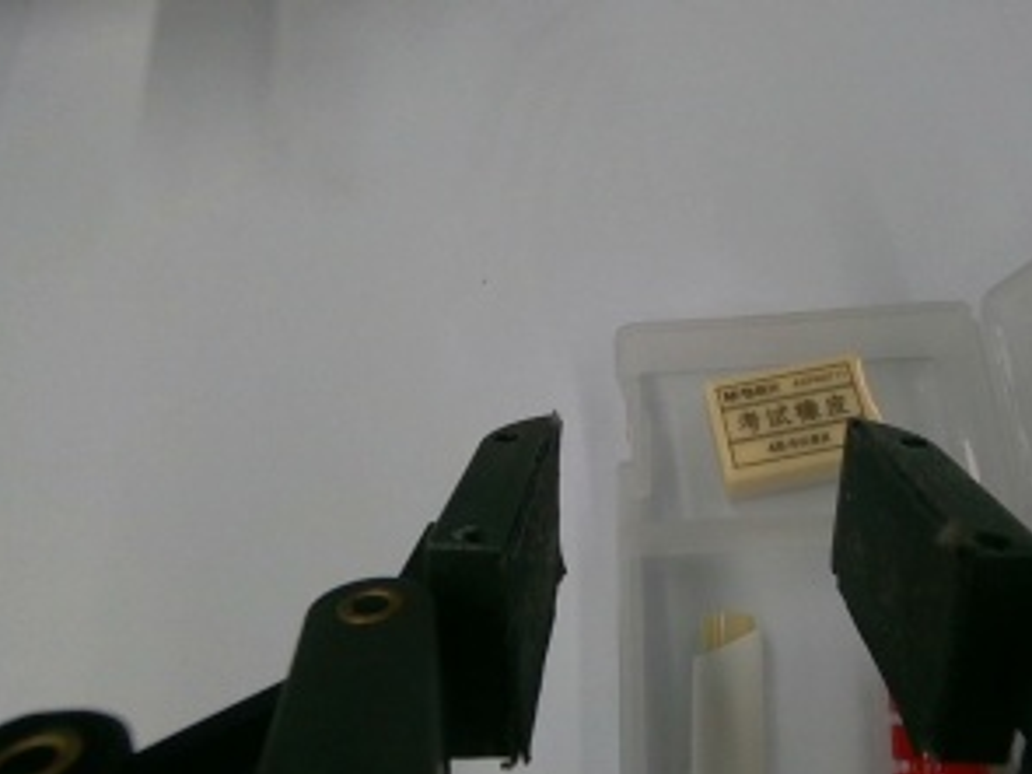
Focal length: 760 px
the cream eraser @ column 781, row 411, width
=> about 3.1 cm
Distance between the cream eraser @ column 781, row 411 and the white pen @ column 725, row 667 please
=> about 5.0 cm
